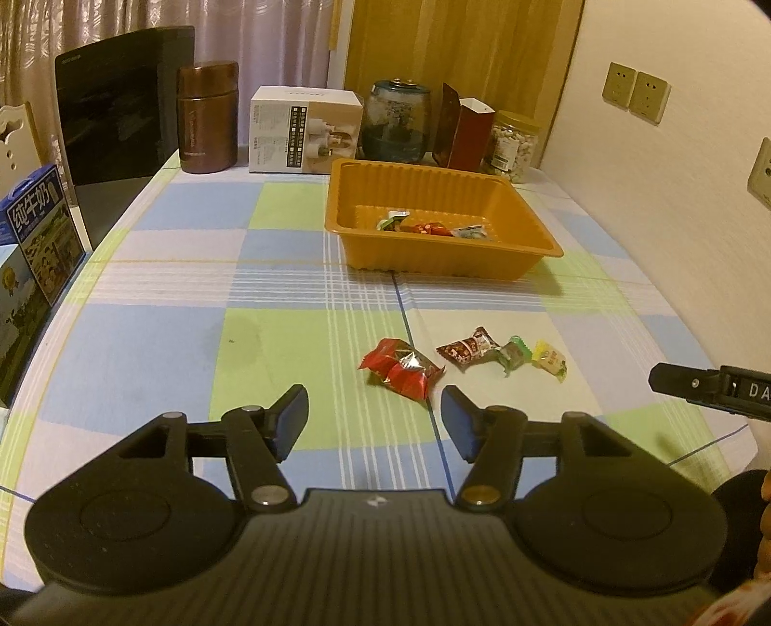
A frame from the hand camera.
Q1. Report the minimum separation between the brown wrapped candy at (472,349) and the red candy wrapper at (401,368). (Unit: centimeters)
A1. 2.8 cm

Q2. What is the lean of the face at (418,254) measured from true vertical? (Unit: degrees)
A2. 17 degrees

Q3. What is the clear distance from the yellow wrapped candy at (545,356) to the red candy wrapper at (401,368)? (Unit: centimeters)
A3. 10.2 cm

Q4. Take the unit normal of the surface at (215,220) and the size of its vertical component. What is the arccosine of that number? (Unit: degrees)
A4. 0 degrees

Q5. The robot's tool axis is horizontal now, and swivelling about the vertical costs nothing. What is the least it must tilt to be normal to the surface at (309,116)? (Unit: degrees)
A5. 2 degrees

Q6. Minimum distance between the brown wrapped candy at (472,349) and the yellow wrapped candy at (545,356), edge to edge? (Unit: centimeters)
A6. 4.1 cm

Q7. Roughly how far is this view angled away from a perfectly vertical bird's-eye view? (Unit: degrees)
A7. 46 degrees

